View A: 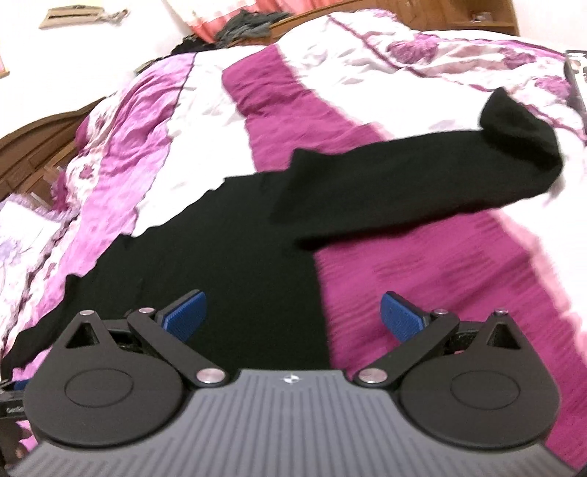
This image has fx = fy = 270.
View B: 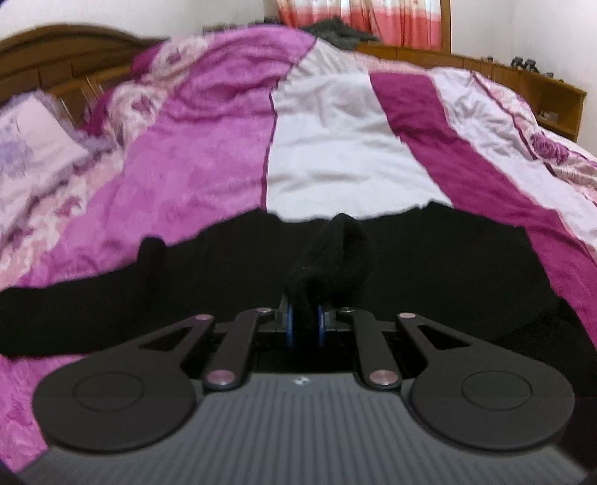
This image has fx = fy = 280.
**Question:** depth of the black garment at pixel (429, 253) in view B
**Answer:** around 28.5 centimeters

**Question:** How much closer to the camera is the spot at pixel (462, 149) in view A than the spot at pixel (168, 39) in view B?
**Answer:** 121.1 centimeters

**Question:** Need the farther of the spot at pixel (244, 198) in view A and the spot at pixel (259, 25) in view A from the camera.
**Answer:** the spot at pixel (259, 25) in view A

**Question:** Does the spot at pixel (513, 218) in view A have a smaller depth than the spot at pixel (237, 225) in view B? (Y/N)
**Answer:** Y

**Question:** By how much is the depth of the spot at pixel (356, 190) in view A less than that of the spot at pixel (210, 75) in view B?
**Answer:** 57.6 centimeters

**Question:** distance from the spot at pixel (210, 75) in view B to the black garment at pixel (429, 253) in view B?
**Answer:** around 91.9 centimeters

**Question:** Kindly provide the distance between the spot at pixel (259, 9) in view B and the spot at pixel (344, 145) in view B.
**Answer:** around 242.8 centimeters

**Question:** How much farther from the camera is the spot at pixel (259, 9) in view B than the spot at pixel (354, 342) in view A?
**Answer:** 182.1 centimeters

